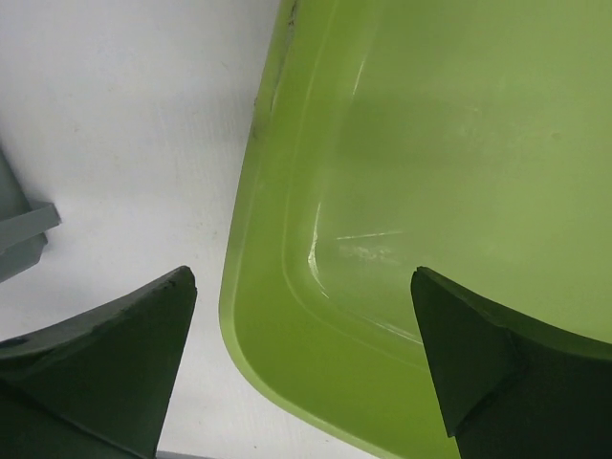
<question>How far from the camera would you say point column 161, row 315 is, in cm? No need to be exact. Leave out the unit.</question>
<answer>11</answer>
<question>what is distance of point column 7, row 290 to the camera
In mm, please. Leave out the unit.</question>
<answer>323</answer>
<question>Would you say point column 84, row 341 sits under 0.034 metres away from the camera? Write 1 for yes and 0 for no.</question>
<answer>0</answer>
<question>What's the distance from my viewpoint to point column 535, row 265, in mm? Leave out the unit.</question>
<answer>227</answer>
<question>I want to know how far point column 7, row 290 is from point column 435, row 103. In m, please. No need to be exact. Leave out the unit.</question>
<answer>0.37</answer>
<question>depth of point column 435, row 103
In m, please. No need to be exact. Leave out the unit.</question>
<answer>0.21</answer>
